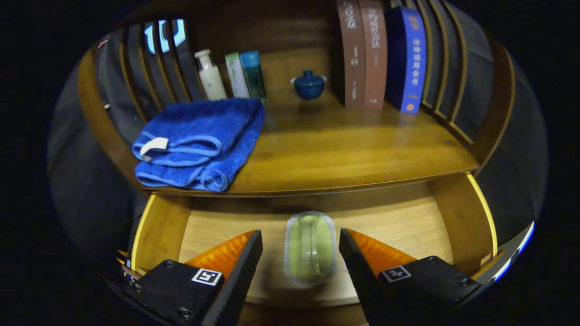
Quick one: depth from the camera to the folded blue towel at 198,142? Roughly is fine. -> 18 cm
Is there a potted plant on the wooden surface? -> No, there is no potted plant on the wooden surface.
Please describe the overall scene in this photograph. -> The photograph shows a wooden surface holding a blue towel, several bottles, a small blue lidded pot and some upright books. Below it is an open wooden compartment containing a pale green object. The two orange and black fingers of a gripper extend into view from the bottom.
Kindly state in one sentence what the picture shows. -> The picture shows a gripper positioned before an open wooden compartment with a pale green object inside, beneath a surface holding household items and books.
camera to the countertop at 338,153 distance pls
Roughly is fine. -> 20 cm
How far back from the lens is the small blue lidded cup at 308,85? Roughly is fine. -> 30 cm
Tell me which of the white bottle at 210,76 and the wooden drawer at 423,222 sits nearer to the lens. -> the wooden drawer
